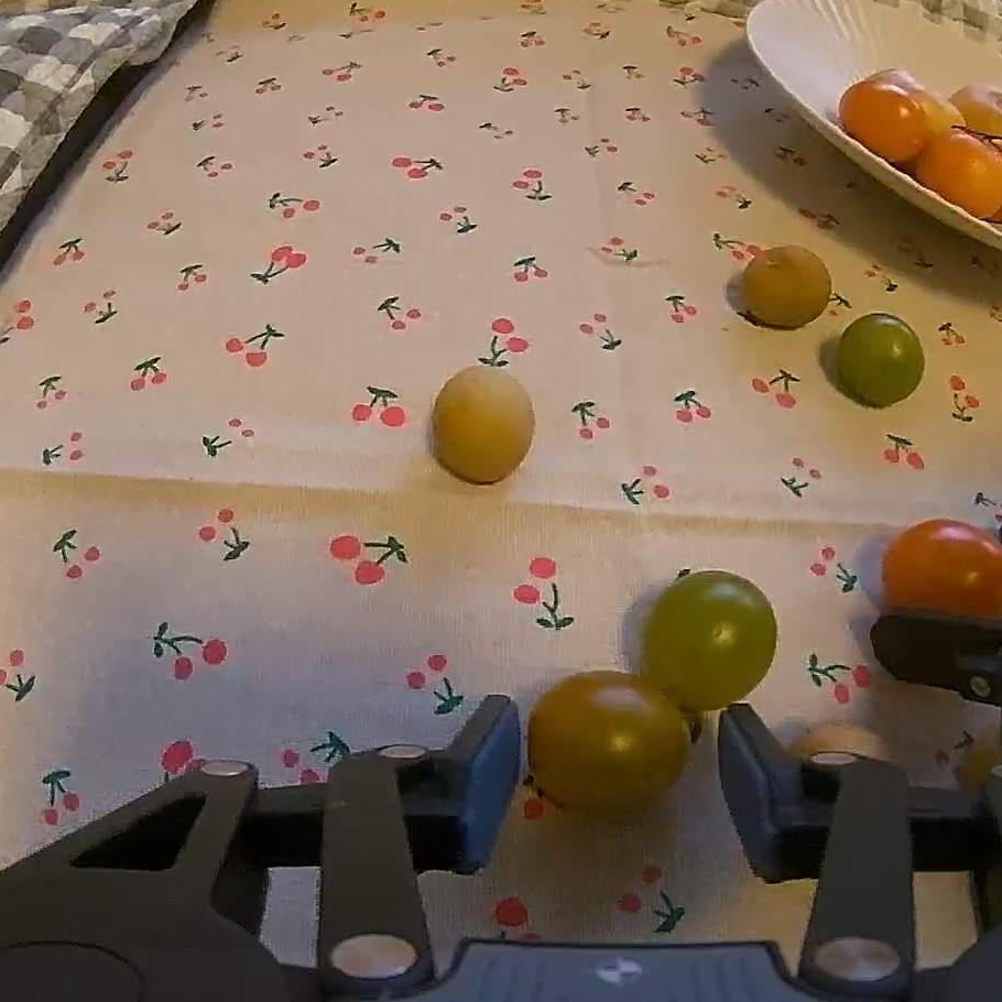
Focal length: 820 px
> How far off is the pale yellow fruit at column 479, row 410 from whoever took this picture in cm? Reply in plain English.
Approximately 19.0cm.
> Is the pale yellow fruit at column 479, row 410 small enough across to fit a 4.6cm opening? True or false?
true
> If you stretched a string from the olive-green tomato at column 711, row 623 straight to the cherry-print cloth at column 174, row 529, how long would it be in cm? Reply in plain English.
Approximately 12.7cm.
